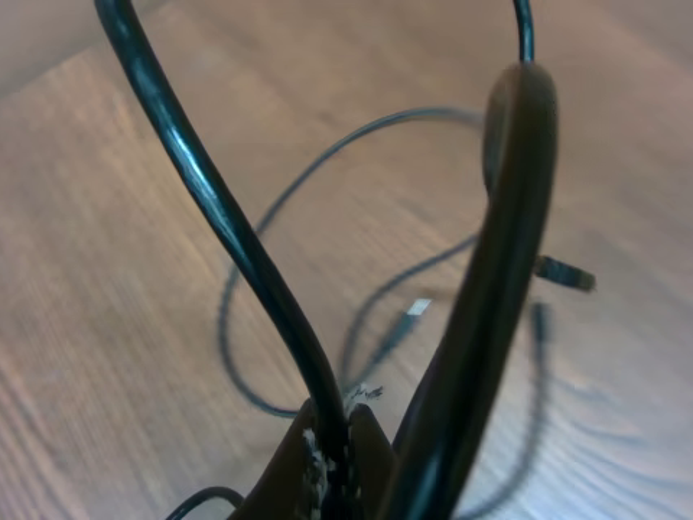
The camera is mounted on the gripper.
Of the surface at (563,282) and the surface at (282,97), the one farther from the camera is the surface at (282,97).
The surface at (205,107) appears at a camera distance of 39.1 cm.
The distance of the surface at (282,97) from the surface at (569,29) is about 25.8 cm.
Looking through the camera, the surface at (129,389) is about 30.2 cm away.
